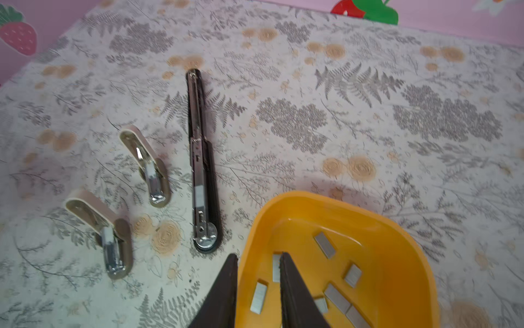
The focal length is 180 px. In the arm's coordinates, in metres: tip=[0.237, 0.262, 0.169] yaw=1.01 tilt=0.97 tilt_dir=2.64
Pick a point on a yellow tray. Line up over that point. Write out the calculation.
Yellow tray: pixel (393, 295)
Going straight down, the gripper lands at: (267, 265)
Offset right in the picture ≈ 0.130 m
Offset up in the picture ≈ -0.026 m
Picture right, in the arm's axes = (cos(yaw), sin(yaw)) = (cos(1.01), sin(1.01)) = (0.532, 0.847)
Picture up, in the arm's axes = (-sin(yaw), cos(yaw)) = (-0.847, 0.532)
Move = offset right · picture right + offset up · picture up = 0.130 · (0.532, 0.847) + (-0.026) · (-0.847, 0.532) = (0.091, 0.096) m
New position = tip + move = (0.237, 0.262) + (0.091, 0.096) = (0.328, 0.358) m
Distance to move = √(0.091² + 0.096²) = 0.132 m
Lined up before moving (within 0.02 m)? 0.132 ≥ 0.02, so no
